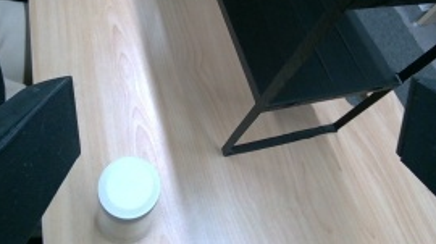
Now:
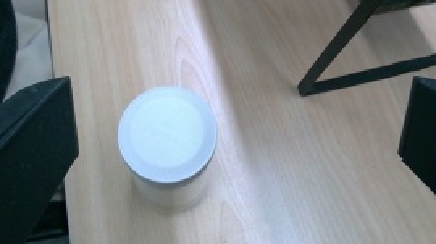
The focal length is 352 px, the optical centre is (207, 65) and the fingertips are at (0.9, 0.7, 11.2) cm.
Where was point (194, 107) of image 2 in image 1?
[145, 162]
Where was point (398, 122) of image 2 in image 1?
[291, 177]
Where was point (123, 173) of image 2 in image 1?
[88, 214]
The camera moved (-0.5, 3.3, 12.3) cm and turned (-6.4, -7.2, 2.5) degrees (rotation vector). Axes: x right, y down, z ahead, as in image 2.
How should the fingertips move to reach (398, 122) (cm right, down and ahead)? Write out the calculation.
Match in image 1: (291, 177)
Lens distortion: small
Corrected for the turn = (291, 177) rotated by (6.4, 7.2, -2.5) degrees = (340, 134)
Parallax in x = 340 - 398 = -58 px
Pixels from centre = 340 - 207 = 133 px
Depth = (focal length * move right - pixels from centre * move ahead) / parallax = (352 * (-0.5) - 133 * 12.3) / (-58) = (-176 - 1635.9) / (-58) = -1811.9 / (-58) = 31.2 cm
Right of the camera = (x - centre x) * depth / focal length = (398 - 207) * 31.2 / 352 = 16.9 cm
Down from the camera = (y - centre y) * depth / focal length = (122 - 65) * 31.2 / 352 = 5.1 cm
Offset = (right, down, depth) - fingertips = (16.9, 5.1, 31.2) - (0.9, 0.7, 11.2) = (16.0, 4.4, 20.0) cm
If I closed now, would that point be between the fingertips? no
